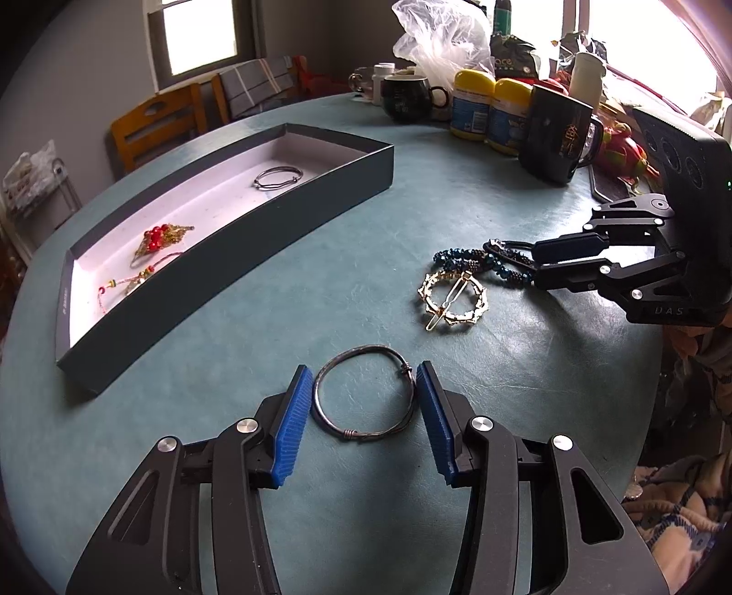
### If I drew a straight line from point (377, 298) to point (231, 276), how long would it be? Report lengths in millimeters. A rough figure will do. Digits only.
94

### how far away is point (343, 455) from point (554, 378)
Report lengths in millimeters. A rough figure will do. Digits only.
114

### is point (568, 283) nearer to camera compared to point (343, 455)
no

